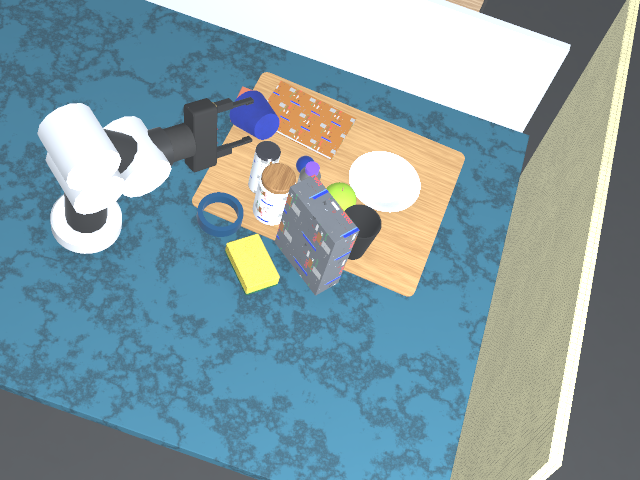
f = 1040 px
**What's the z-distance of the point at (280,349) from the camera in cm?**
approx. 209 cm

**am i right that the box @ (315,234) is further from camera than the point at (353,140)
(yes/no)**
no

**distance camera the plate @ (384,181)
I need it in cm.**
approx. 234 cm

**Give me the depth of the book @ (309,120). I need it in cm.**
approx. 239 cm

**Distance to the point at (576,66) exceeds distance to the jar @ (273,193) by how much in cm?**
approx. 184 cm

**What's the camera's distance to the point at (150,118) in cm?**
approx. 232 cm

